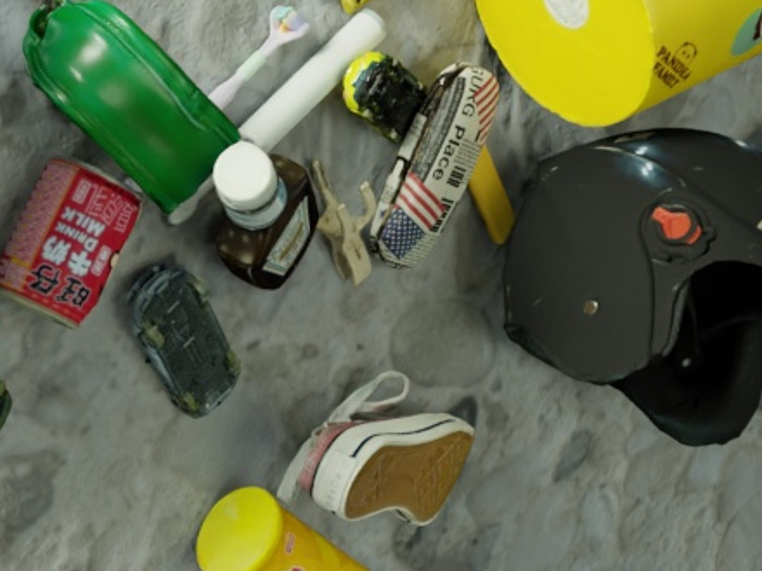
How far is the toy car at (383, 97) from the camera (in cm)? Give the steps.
Edges: (347, 67), (414, 117)
Physical span ~ 6.0 cm
Apparent span = sqrt((414 - 347)**2 + (117 - 67)**2) = 84 px
Focal length ~ 1590 px
Distance from the camera = focal length * physical span / apparent span = 1590 * 6.0 / 84 = 113.6 cm
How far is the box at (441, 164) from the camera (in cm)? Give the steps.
Edges: (479, 65), (392, 265)
Physical span ~ 16.2 cm
Apparent span = sqrt((479 - 392)**2 + (265 - 65)**2) = 218 px
Distance from the camera = focal length * physical span / apparent span = 1590 * 16.2 / 218 = 118.2 cm
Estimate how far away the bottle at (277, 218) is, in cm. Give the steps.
Edges: (258, 148), (259, 288)
Physical span ~ 9.1 cm
Apparent span = sqrt((259 - 258)**2 + (288 - 148)**2) = 140 px
Distance from the camera = focal length * physical span / apparent span = 1590 * 9.1 / 140 = 103.3 cm
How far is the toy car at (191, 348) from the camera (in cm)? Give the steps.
Edges: (148, 266), (216, 408)
Physical span ~ 10.6 cm
Apparent span = sqrt((216 - 148)**2 + (408 - 266)**2) = 157 px
Distance from the camera = focal length * physical span / apparent span = 1590 * 10.6 / 157 = 107.4 cm
